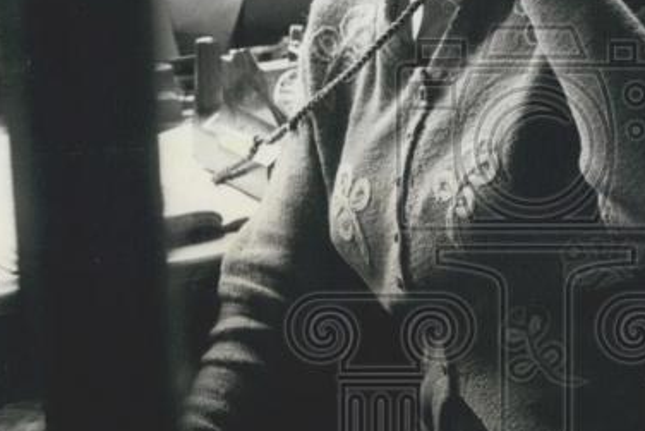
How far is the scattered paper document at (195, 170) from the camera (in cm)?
196.4
